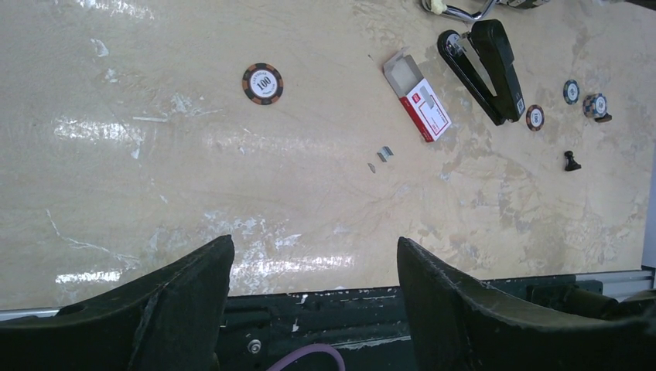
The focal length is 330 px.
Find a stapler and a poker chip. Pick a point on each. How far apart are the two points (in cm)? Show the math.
Stapler: at (476, 50), depth ≈ 39.1 cm
Poker chip: at (263, 84), depth ≈ 32.2 cm
Offset in the image plane ≈ 24.6 cm
Depth offset = 39.1 − 32.2 = 6.9 cm
Distance = √(offset in the image plane² + depth offset²) = √(24.6² + 6.9²) = 25.5 cm
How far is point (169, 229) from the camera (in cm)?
29.6
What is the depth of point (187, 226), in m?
0.303
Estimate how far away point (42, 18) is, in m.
0.250
